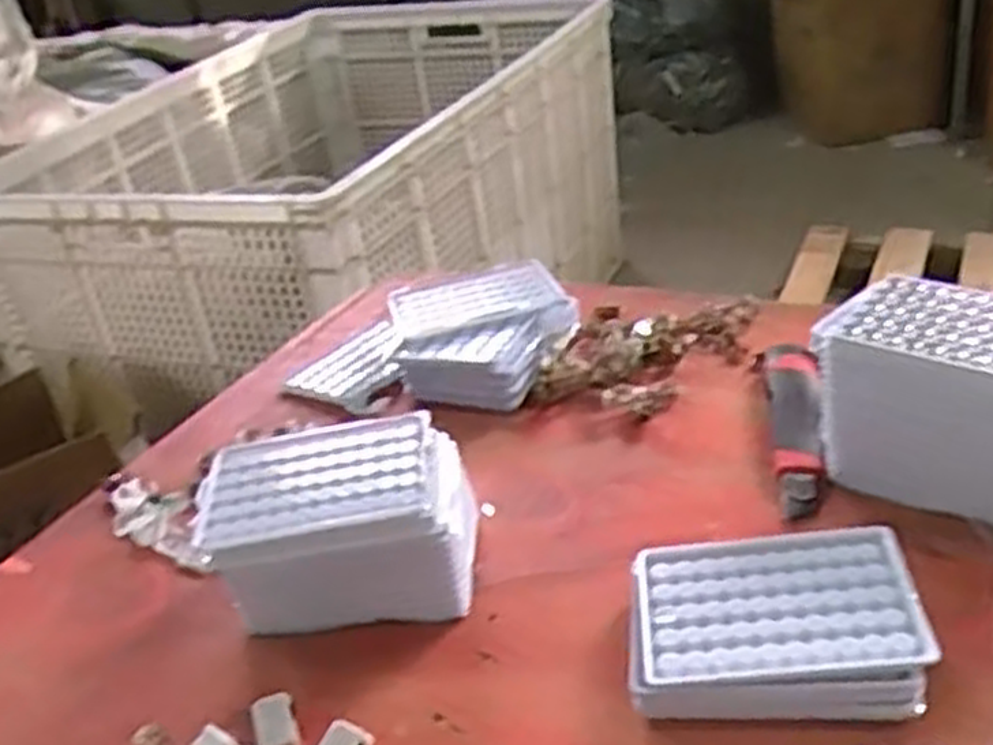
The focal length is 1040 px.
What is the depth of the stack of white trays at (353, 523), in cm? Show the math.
Opposite edges: (194, 527), (478, 525)
True size ≈ 16.3 cm
Apparent size = √((478 − 194)² + (527 − 525)²) = 284 px
Distance from the camera = focal length × true size / apparent size = 1040 × 16.3 / 284 = 59.7 cm
